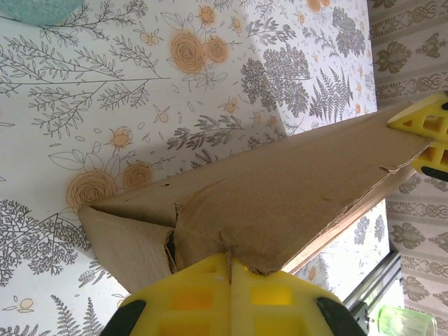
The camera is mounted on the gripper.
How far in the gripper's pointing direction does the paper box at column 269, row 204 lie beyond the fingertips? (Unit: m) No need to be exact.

Around 0.02 metres to go.

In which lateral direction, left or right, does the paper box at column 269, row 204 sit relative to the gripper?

Right.

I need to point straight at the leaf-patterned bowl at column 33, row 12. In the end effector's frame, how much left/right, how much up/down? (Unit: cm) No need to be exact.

Go 13 centimetres to the left and 9 centimetres up.

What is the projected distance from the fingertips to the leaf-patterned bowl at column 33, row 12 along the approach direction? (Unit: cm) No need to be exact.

Approx. 13 centimetres.

